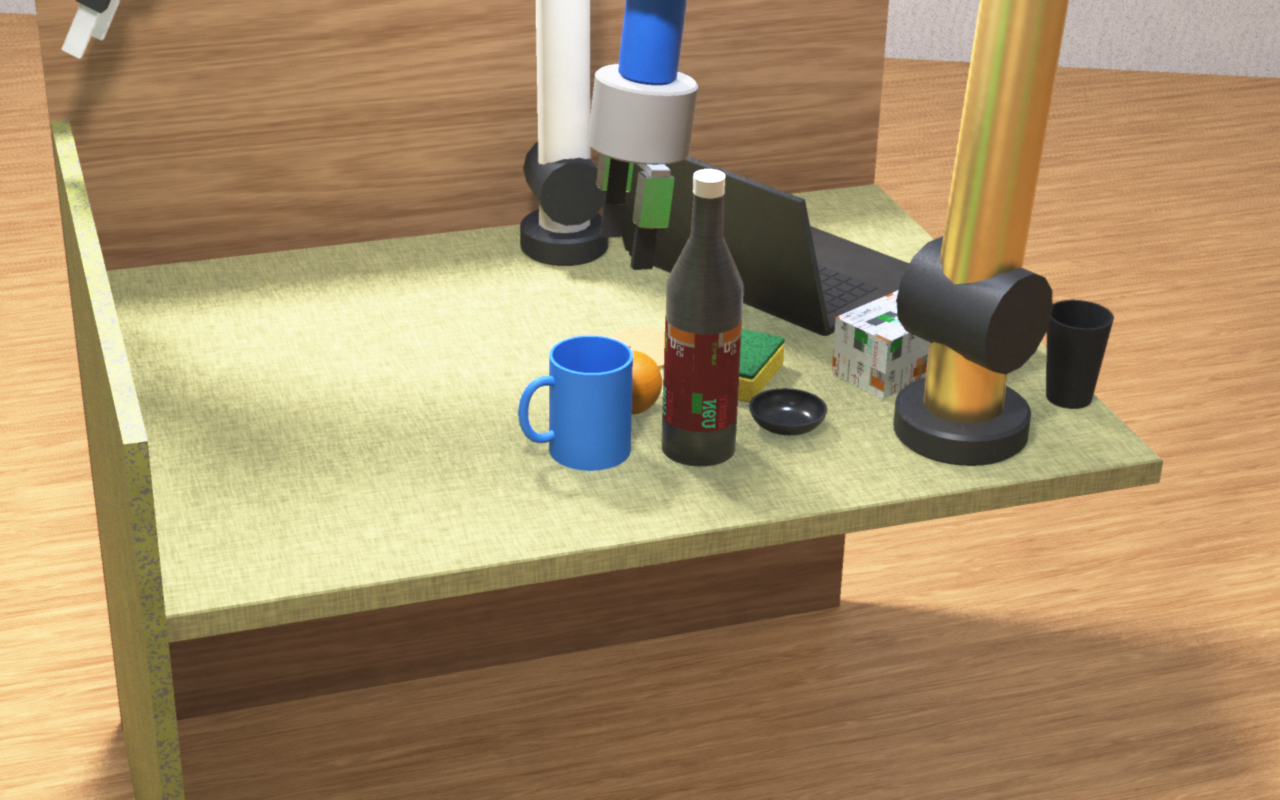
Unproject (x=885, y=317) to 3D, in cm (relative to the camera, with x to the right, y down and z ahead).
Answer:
(26.4, -8.9, 231.0)

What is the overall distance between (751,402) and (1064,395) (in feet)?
1.106

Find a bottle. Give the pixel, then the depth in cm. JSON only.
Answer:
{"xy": [702, 337], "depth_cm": 209.5}

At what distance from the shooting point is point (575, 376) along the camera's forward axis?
6.905 ft

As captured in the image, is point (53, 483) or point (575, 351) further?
point (53, 483)

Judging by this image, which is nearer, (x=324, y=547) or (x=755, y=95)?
(x=324, y=547)

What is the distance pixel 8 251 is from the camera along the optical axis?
416.5 centimetres

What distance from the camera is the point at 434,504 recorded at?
82.37 inches

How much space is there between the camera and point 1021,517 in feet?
11.150

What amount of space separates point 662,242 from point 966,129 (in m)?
0.544

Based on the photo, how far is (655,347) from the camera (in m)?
2.381

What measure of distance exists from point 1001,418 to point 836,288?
0.369 metres

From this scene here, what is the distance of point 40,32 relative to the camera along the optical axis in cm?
240.5

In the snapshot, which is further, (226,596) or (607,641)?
(607,641)

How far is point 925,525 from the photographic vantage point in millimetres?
3371

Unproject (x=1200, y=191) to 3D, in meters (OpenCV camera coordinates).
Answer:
(1.187, -0.442, 4.551)

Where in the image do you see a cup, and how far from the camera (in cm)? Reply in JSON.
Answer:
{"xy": [1075, 351], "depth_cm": 224.6}

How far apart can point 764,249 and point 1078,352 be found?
369mm

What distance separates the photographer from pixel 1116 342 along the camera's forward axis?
393.3 centimetres
